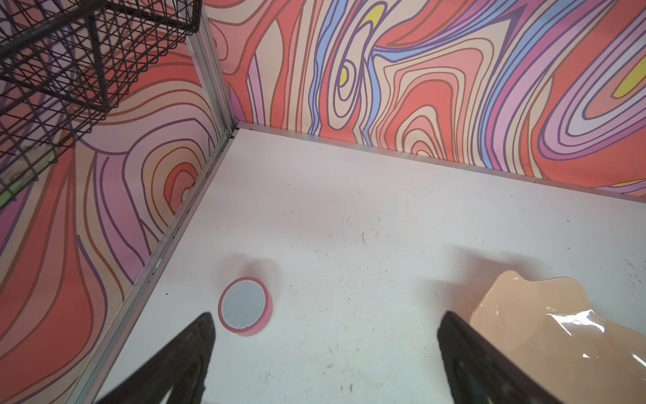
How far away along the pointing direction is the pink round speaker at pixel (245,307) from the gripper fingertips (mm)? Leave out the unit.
135
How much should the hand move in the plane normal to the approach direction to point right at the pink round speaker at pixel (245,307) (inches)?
left: 3.8, down: 6.0
